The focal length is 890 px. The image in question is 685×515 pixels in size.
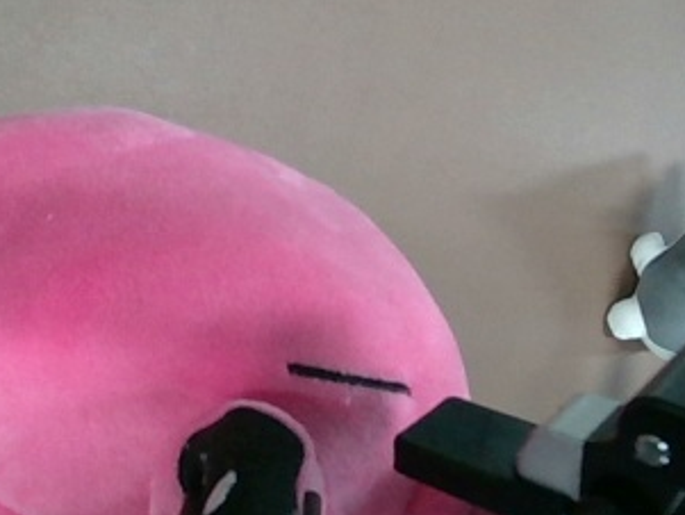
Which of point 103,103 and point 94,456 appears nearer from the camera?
point 94,456

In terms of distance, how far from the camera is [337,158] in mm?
645

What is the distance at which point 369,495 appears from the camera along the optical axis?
0.558 feet

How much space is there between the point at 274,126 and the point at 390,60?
0.113 m

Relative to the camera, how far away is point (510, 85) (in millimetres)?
741

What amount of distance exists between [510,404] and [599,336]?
131 millimetres

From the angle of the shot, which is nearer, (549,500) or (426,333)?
(549,500)

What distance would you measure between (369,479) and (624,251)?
0.758 meters

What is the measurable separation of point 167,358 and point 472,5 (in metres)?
0.592

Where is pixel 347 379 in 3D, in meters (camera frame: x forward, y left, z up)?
(0.174, -0.001, -0.024)

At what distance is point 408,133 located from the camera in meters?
0.681

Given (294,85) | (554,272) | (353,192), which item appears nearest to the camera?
(294,85)

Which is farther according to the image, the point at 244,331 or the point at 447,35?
the point at 447,35

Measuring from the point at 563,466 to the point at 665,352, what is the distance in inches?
29.60

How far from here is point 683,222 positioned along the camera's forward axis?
0.933 m

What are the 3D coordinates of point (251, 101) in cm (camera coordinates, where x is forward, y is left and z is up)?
(59.2, 6.2, 10.5)

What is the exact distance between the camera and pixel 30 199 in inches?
7.30

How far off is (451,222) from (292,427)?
22.83 inches

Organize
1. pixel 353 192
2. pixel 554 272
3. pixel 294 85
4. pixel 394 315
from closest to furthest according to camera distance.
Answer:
pixel 394 315
pixel 294 85
pixel 353 192
pixel 554 272

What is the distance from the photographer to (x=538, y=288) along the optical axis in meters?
0.809

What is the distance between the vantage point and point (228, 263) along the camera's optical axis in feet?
0.582

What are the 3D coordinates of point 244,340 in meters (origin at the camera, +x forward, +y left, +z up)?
(0.171, 0.019, -0.016)

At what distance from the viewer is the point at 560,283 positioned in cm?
82.6
